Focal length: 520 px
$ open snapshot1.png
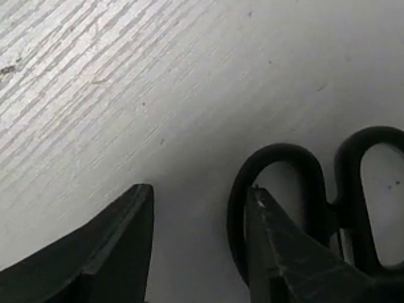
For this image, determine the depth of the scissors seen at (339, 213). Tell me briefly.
It's about 6.1in away.
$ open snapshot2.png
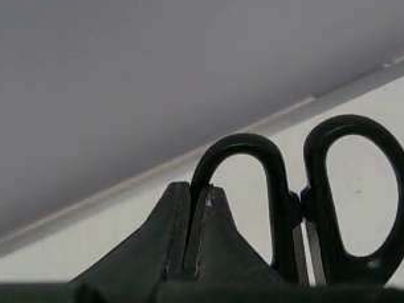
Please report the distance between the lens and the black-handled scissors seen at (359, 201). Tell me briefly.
Around 17.8in.
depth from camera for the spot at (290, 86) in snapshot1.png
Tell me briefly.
Maybe 6.0in.
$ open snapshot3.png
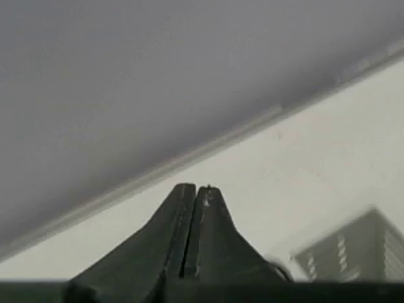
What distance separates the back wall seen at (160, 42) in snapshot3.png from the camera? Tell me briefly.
Around 22.3in.
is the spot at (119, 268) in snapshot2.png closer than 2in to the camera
No.
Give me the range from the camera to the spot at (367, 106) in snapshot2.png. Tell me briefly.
It's 20.4in away.
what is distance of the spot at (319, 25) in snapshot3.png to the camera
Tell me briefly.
About 25.3in.
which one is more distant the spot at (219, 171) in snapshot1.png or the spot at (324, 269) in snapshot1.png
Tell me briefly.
The farther one is the spot at (219, 171) in snapshot1.png.
